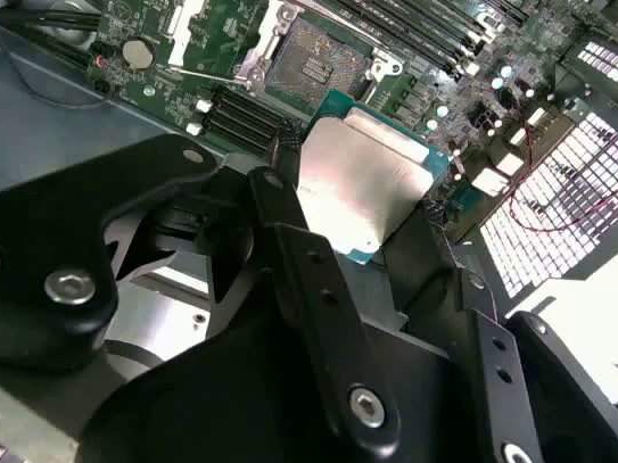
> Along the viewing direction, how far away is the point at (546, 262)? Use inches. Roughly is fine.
11 in
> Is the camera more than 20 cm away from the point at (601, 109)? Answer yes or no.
Yes
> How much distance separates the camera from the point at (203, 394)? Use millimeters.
62 mm
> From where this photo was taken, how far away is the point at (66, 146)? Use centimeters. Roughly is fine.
27 cm
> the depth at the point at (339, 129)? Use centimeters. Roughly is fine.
14 cm
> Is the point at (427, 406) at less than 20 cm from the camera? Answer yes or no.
Yes
